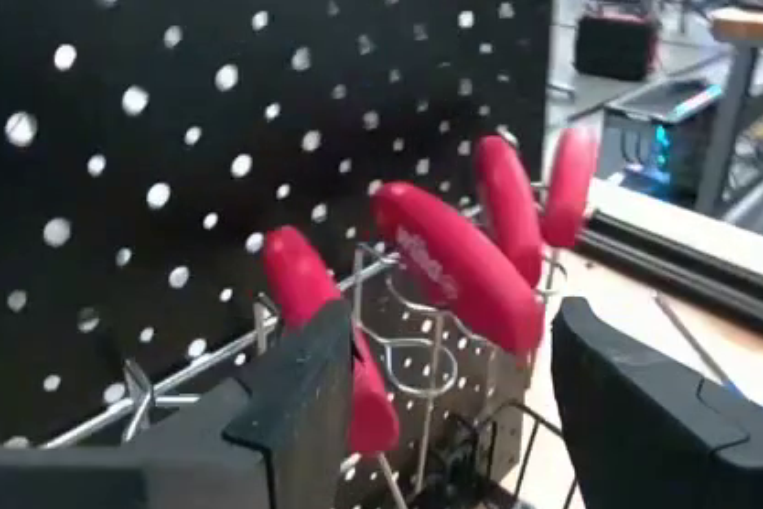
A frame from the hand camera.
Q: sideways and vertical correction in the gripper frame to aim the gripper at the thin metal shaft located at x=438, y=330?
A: Right 0.5 cm, down 7.3 cm
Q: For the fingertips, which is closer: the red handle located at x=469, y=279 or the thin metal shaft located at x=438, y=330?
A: The red handle
